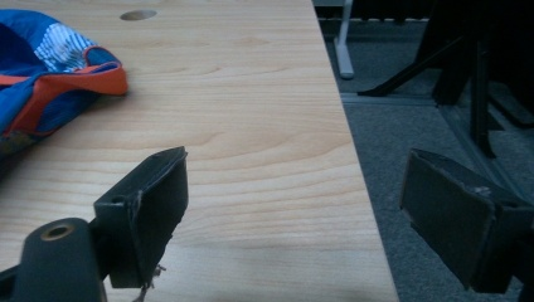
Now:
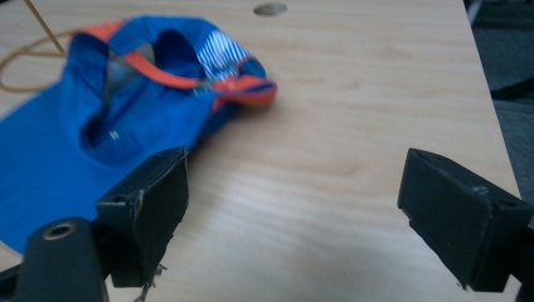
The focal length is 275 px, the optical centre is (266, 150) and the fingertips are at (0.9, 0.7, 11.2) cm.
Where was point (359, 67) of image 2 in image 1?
[221, 54]
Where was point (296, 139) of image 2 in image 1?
[153, 121]
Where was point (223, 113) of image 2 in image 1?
[69, 107]
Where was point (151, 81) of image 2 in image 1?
out of view
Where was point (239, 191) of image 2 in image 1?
[81, 180]
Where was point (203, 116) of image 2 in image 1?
[19, 97]
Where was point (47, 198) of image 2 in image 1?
out of view
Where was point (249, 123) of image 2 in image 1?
[102, 114]
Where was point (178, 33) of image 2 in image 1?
[5, 28]
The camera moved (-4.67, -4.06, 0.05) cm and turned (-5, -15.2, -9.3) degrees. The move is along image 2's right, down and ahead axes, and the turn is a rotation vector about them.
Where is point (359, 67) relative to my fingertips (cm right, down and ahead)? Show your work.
In image 1: (221, 54)
Lens distortion: small
With the camera's turn undone = (221, 54) rotated by (5, 15.2, 9.3) degrees = (313, 26)
Shift in x = 313 - 359 = -46 px
Pixels from centre = 313 - 266 = 47 px
Depth = (focal length * move right - pixels from centre * move ahead) / shift = (275 * (-4.67) - 47 * 0.05) / (-46) = (-1284.25 - 2.35) / (-46) = -1286.6 / (-46) = 28.0 cm
Right of the camera = (x - centre x) * depth / focal length = (359 - 266) * 28.0 / 275 = 9.5 cm
Down from the camera = (y - centre y) * depth / focal length = (67 - 150) * 28.0 / 275 = -8.5 cm
From the fingertips = (right, down, depth) - fingertips = (9.5, -8.5, 28.0) - (0.9, 0.7, 11.2) = (8.6, -9.2, 16.8) cm
Between the fingers? no
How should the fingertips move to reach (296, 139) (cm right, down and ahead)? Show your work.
In image 1: (153, 121)
Lens distortion: small
With the camera's turn undone = (153, 121) rotated by (5, 15.2, 9.3) degrees = (238, 88)
Shift in x = 238 - 296 = -58 px
Pixels from centre = 238 - 266 = -28 px
Depth = (focal length * move right - pixels from centre * move ahead) / shift = (275 * (-4.67) - (-28) * 0.05) / (-58) = (-1284.25 - (-1.4)) / (-58) = -1282.85 / (-58) = 22.1 cm
Right of the camera = (x - centre x) * depth / focal length = (296 - 266) * 22.1 / 275 = 2.4 cm
Down from the camera = (y - centre y) * depth / focal length = (139 - 150) * 22.1 / 275 = -0.9 cm
From the fingertips = (right, down, depth) - fingertips = (2.4, -0.9, 22.1) - (0.9, 0.7, 11.2) = (1.5, -1.6, 10.9) cm
Between the fingers? no
